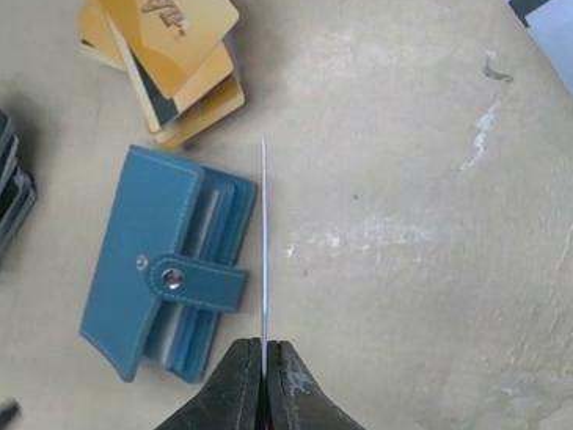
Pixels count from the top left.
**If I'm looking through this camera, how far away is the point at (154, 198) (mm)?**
322 millimetres.

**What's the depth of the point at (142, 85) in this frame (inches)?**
13.3 inches.

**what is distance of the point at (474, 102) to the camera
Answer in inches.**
11.0 inches.

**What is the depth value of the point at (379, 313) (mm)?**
291 millimetres.

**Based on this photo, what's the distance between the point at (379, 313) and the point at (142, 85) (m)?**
0.160 metres.

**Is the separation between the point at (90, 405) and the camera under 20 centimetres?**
No.

